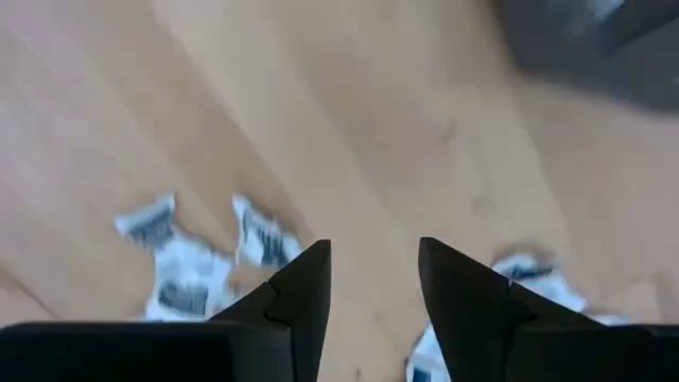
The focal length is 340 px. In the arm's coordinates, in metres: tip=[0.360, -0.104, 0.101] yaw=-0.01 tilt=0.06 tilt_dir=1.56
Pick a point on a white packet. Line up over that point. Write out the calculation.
White packet: pixel (192, 295)
Where the gripper would land: (359, 175)
Gap right in the image: about -0.107 m
Gap up in the image: about -0.080 m
Image right, in the arm's axes = (cos(yaw), sin(yaw)) = (cos(-0.01), sin(-0.01)) = (1.000, -0.010)
Image up, in the arm's axes = (-sin(yaw), cos(yaw)) = (0.010, 1.000)
Move = gap right * image right + gap up * image up = -0.107 * (1.000, -0.010) + (-0.080) * (0.010, 1.000) = (-0.108, -0.079) m
Target = tip + move = (0.360, -0.104) + (-0.108, -0.079) = (0.252, -0.183) m
Length of the move = sqrt((-0.108)^2 + (-0.079)^2) = 0.134 m
Lined up already (within 0.02 m)? 0.134 >= 0.02, so no
